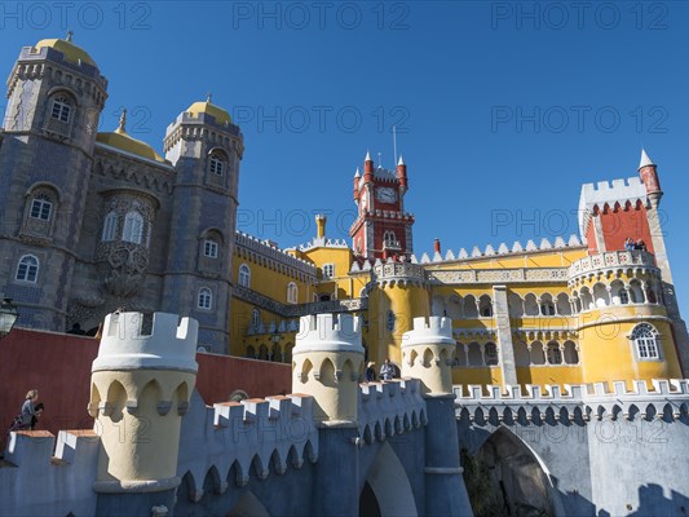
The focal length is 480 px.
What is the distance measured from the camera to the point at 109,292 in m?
24.7

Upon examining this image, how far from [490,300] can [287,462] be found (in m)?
27.8

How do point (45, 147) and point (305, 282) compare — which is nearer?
point (45, 147)

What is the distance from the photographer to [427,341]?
1942cm

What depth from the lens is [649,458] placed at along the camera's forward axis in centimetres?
2473

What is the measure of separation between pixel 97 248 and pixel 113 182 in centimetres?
387

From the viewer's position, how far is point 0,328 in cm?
771

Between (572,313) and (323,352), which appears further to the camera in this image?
(572,313)

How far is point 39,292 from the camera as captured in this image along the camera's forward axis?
854 inches

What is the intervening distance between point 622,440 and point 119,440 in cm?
2699

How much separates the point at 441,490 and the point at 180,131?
955 inches

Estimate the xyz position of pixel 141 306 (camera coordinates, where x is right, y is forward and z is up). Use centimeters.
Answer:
(-1068, 2577, -256)

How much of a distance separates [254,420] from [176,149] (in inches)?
942

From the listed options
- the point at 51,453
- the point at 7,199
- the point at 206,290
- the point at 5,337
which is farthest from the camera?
the point at 206,290

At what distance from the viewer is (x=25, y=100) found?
77.1 feet

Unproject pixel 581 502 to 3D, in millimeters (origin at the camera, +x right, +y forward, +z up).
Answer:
(12813, 25736, -13197)

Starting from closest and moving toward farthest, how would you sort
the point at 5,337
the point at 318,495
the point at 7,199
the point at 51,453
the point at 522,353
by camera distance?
1. the point at 51,453
2. the point at 5,337
3. the point at 318,495
4. the point at 7,199
5. the point at 522,353

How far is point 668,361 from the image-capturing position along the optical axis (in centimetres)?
2989

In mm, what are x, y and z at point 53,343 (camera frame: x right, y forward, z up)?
(-5927, 10033, -1729)

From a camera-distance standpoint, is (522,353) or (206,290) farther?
(522,353)

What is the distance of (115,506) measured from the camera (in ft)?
21.7

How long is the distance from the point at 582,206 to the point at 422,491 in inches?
1178

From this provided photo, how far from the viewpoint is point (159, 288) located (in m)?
27.1
